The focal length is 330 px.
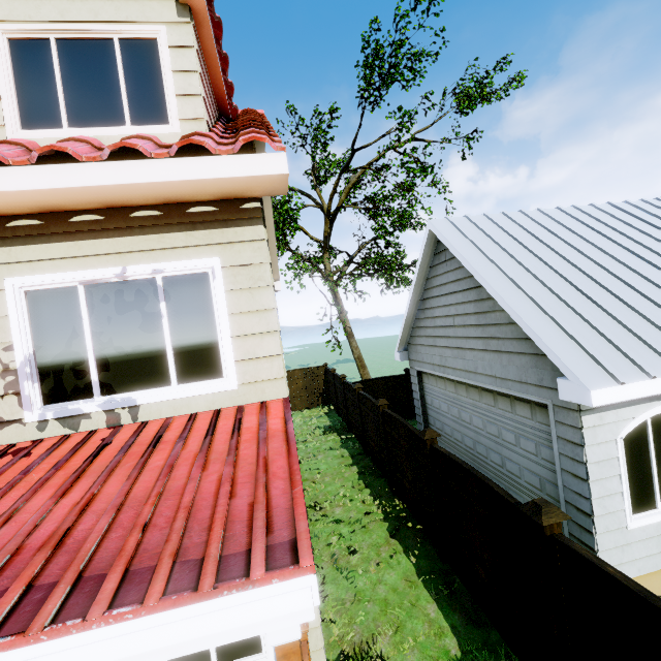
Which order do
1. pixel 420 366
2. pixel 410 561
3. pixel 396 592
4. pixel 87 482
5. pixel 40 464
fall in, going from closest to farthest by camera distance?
pixel 87 482 < pixel 40 464 < pixel 396 592 < pixel 410 561 < pixel 420 366

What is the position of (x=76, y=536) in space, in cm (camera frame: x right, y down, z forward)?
(-149, 121, 195)

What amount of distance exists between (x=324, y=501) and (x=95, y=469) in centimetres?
716

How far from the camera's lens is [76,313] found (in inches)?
131

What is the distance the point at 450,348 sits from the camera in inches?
310

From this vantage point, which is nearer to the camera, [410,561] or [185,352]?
[185,352]

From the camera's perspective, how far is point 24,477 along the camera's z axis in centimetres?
259

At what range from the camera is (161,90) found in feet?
11.3

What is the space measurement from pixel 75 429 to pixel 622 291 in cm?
793

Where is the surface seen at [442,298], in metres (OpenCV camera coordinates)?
(2.69, -0.76, 7.93)

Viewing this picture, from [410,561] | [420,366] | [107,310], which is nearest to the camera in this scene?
[107,310]

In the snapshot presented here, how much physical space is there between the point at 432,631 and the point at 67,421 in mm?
5520

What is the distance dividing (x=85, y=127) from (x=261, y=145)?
5216 mm

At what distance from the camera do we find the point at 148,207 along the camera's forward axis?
3381 mm

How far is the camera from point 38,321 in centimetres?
326

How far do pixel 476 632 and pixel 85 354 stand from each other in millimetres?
6234

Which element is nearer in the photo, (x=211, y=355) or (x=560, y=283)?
(x=211, y=355)

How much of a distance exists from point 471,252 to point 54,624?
22.9 ft

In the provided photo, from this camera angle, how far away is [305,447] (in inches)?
508

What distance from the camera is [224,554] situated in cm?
173

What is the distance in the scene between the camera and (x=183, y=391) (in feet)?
11.2

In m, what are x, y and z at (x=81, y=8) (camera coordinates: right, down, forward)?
(-2.48, -3.19, 3.28)

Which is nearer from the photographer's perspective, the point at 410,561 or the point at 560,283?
the point at 560,283
